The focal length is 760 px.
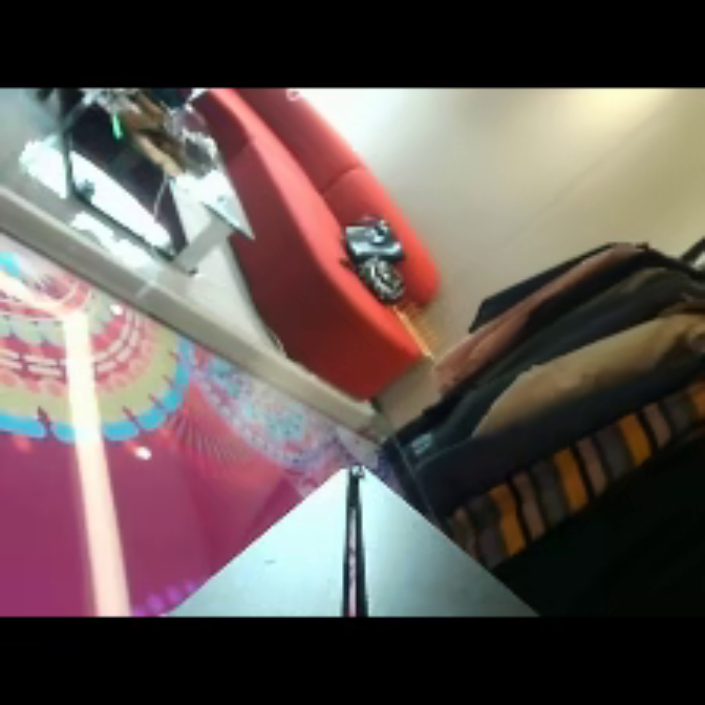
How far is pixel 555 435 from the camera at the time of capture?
123.2cm

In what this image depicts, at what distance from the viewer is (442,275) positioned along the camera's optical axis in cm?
362.6

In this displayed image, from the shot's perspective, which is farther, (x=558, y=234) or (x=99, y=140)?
(x=558, y=234)

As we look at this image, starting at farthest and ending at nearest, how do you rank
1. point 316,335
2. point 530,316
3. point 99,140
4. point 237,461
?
1. point 316,335
2. point 99,140
3. point 530,316
4. point 237,461

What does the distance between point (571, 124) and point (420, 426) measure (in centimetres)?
253.4

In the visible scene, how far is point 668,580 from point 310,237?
7.387ft

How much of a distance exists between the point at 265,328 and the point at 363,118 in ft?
6.72

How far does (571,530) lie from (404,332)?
215.1cm

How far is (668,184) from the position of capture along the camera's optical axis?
3.05m

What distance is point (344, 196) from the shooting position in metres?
3.84

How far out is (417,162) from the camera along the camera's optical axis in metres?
4.10

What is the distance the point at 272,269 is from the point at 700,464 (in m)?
2.23

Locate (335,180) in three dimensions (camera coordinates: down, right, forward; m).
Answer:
(-0.963, 0.028, 3.927)

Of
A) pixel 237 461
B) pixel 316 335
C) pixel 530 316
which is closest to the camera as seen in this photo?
pixel 237 461

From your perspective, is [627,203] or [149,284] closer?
[149,284]

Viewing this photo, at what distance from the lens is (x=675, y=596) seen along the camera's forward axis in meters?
1.17

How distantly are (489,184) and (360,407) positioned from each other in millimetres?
2632

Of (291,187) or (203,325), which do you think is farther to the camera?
(291,187)

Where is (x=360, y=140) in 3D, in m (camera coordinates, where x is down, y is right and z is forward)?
(-1.339, 0.180, 4.469)

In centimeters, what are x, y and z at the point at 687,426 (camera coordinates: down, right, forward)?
(9.3, 55.1, 116.3)

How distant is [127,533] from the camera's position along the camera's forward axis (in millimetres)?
677

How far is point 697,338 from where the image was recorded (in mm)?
1263

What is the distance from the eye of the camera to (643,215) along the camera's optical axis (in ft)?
10.03
